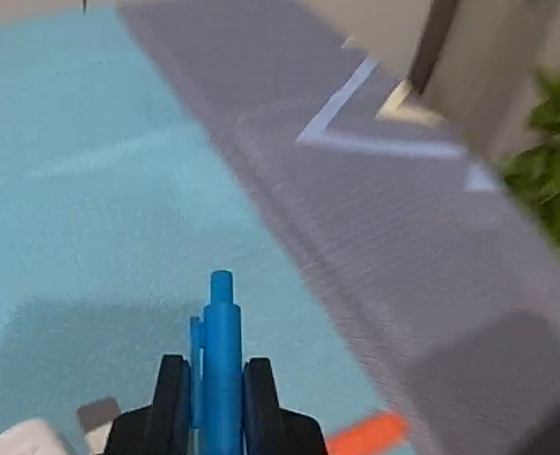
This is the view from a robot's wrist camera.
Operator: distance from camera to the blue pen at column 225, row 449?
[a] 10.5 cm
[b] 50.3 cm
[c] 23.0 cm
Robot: [a] 10.5 cm
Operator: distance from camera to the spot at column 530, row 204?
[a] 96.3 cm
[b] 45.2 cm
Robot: [b] 45.2 cm
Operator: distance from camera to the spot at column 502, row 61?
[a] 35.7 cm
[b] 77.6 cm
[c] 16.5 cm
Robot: [b] 77.6 cm
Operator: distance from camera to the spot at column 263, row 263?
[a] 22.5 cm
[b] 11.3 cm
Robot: [a] 22.5 cm
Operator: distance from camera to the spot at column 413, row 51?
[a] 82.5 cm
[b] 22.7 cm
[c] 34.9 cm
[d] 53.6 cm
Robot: [a] 82.5 cm
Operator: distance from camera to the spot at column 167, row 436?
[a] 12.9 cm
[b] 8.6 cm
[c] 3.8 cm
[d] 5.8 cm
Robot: [b] 8.6 cm
